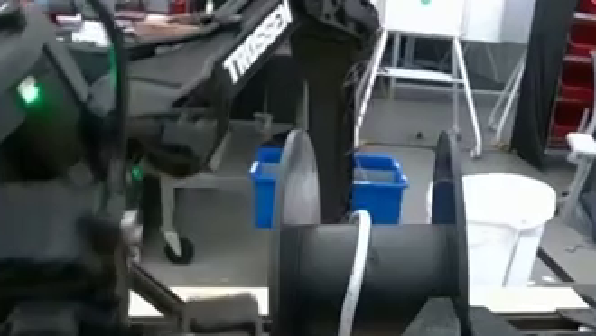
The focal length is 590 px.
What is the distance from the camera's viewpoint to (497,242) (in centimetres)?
173.0

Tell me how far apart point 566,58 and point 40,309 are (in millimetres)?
4219

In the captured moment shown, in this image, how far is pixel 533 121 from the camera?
3.982 meters

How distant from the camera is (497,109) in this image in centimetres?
497.7

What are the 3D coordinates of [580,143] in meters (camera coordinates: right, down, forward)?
(0.999, -0.093, 1.951)

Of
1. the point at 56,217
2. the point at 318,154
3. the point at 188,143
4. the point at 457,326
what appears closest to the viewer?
the point at 457,326

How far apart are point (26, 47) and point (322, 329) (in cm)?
22.0

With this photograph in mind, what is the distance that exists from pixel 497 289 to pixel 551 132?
3450mm

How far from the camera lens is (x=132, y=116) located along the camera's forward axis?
352 millimetres

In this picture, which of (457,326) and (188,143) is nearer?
(457,326)

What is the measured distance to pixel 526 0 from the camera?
4.508 metres

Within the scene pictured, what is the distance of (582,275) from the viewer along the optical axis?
2524 mm

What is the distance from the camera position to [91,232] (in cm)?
26.2

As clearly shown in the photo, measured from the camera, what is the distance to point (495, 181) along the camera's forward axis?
1894 mm

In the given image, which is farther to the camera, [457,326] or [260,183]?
[260,183]

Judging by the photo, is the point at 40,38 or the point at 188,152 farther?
the point at 188,152

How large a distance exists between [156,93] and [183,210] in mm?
2816

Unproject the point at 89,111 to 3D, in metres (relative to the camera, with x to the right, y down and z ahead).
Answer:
(-0.103, -0.028, 0.324)

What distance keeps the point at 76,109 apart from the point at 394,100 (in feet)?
17.215

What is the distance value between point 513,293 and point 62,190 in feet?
2.445

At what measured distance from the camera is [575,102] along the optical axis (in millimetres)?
3936

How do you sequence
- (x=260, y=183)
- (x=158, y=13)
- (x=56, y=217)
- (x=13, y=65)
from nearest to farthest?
1. (x=56, y=217)
2. (x=13, y=65)
3. (x=260, y=183)
4. (x=158, y=13)

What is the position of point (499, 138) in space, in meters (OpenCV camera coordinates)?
(1.653, -0.253, 4.645)
